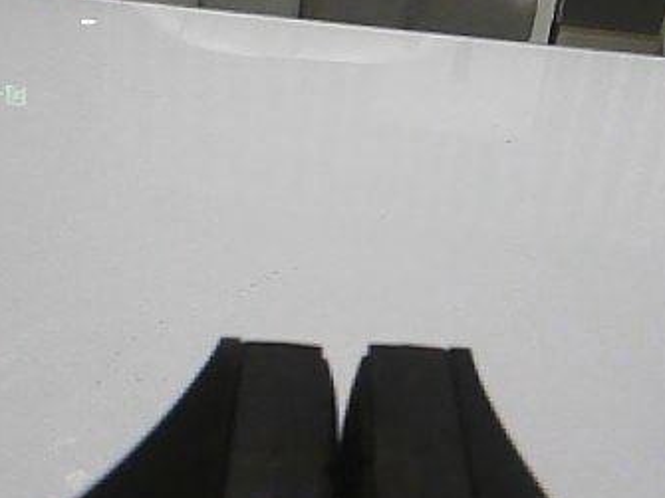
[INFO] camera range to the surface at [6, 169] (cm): 55.7
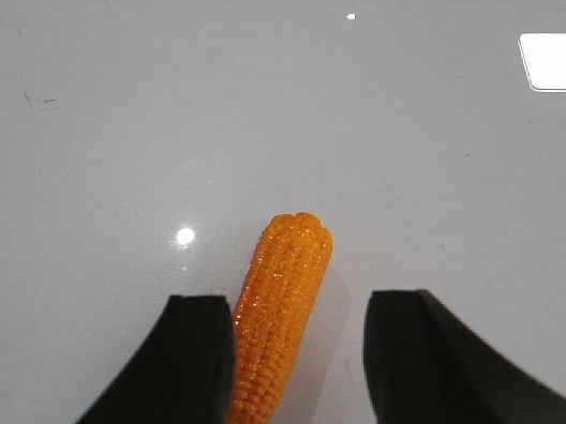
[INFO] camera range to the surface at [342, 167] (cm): 40.8
